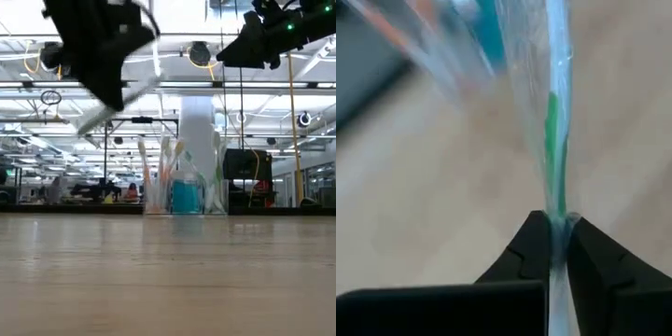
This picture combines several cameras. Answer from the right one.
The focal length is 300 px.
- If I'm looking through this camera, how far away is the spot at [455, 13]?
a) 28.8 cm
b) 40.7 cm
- a)
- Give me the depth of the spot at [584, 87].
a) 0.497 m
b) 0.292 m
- b)
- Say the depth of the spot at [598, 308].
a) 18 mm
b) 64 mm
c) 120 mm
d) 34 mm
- b)
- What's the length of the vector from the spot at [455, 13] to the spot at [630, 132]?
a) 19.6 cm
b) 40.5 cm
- a)
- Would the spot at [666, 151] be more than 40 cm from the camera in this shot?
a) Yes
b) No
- b)
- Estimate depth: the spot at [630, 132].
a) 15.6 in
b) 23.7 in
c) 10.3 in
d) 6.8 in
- c)
